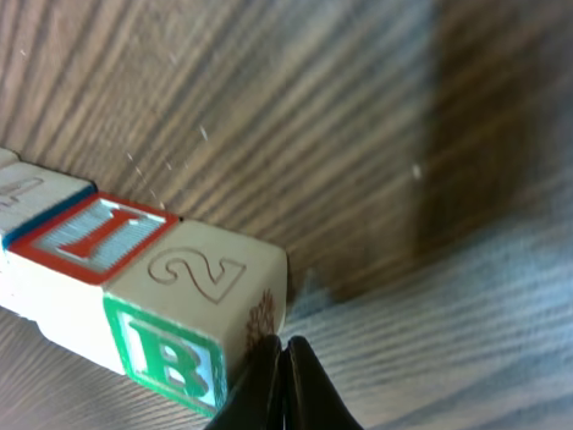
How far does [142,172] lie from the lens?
0.10 m

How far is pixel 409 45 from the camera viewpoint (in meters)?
0.06

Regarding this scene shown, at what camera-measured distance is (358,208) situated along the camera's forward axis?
8.3 cm

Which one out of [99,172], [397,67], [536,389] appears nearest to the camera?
[397,67]

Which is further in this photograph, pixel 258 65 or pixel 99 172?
pixel 99 172

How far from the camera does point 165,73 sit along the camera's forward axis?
0.280ft

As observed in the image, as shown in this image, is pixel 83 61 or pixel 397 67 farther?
pixel 83 61

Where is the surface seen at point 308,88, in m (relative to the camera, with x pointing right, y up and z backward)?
(0.004, 0.024, -0.074)

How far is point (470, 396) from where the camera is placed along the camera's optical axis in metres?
0.10

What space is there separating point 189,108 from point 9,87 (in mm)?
60

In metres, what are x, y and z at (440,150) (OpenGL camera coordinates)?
(0.027, 0.011, -0.070)

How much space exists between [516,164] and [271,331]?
64 mm

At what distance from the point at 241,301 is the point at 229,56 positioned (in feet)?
0.16

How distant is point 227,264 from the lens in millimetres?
91

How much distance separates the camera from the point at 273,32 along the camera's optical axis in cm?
7.2

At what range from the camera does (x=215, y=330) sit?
0.247 feet

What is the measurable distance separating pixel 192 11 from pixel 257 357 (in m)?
0.07

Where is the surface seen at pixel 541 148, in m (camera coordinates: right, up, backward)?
(0.041, 0.011, -0.064)

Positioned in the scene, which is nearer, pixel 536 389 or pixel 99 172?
pixel 536 389

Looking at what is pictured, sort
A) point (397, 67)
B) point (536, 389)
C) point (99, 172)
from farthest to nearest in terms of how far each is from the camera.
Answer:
point (99, 172), point (536, 389), point (397, 67)

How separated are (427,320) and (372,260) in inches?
0.75

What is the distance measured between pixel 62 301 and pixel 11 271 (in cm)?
1.7

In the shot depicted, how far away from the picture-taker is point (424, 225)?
3.10 inches
